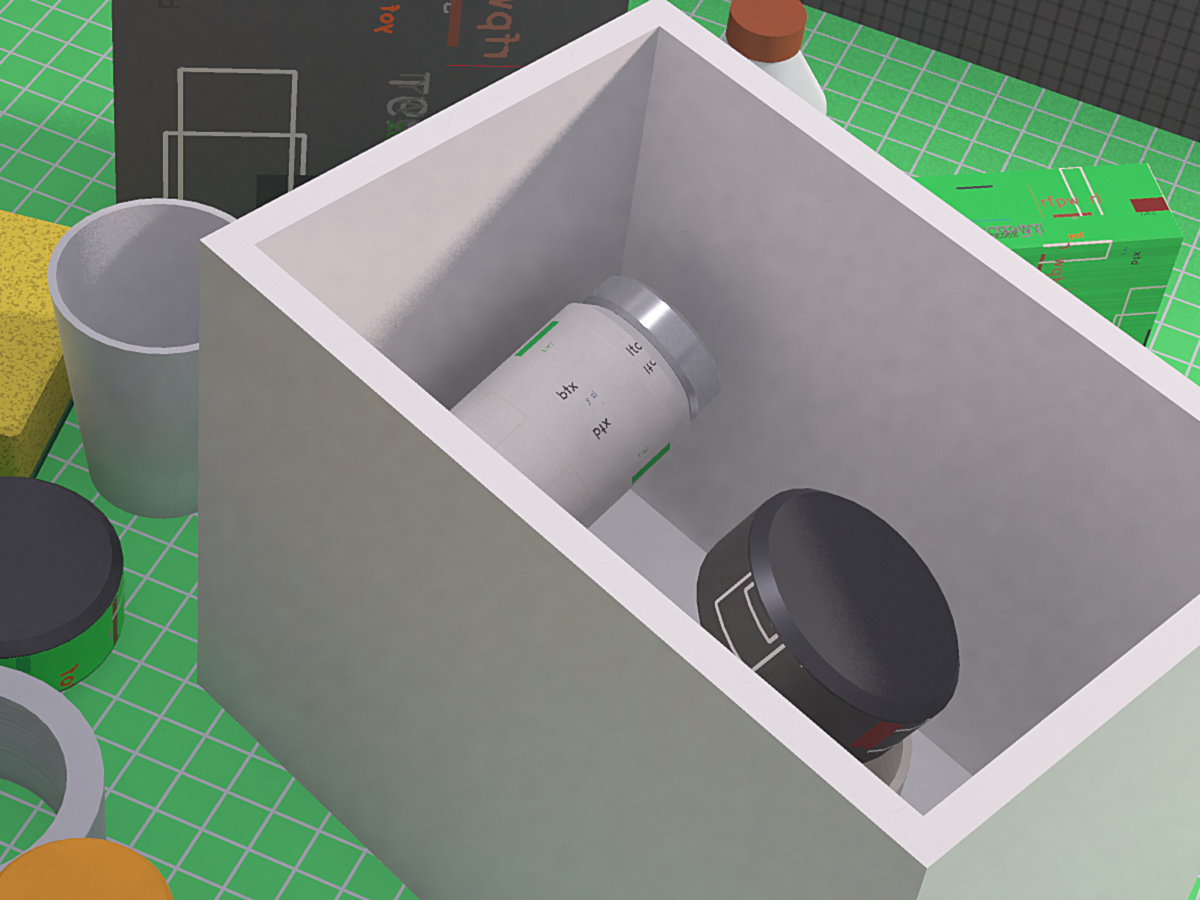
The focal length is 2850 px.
Input: Calculate the distance from the cup at pixel 126,386 to the can at pixel 833,617.
Output: 29.1 cm
Input: Is the spot at pixel 469,13 nearer than 230 cm to the camera or not?
Output: yep
Input: Next: the cup at pixel 126,386 or the can at pixel 833,617, which is closer to the camera?
Output: the can
Input: How far into the scene is the spot at pixel 606,514, counting from the camera?
Output: 110.5 cm
Input: Which object has the greater depth, the spot at pixel 1027,561 or the spot at pixel 769,70?
Output: the spot at pixel 769,70
Input: The spot at pixel 539,8 is how far from the camera?
Output: 109.4 cm
Input: Say how far the spot at pixel 539,8 is from the spot at pixel 769,70.
Output: 9.2 cm
Input: dist the spot at pixel 114,410 to the spot at pixel 1027,561?
Output: 33.2 cm
